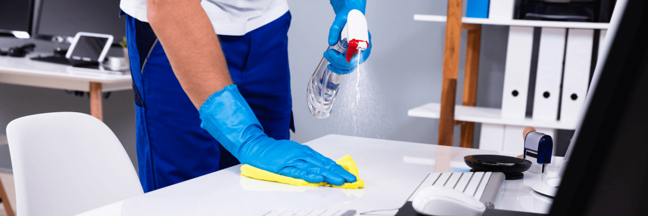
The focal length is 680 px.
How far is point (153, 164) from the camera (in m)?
1.50
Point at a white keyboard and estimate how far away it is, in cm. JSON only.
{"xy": [467, 184], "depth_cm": 114.3}
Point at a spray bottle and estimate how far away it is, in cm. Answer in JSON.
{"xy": [328, 77], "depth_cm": 164.7}
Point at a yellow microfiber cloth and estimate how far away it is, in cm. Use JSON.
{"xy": [303, 183], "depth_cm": 118.4}
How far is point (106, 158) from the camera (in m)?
1.33
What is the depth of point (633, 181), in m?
0.56
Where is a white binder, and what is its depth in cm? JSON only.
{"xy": [517, 72], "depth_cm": 227.5}
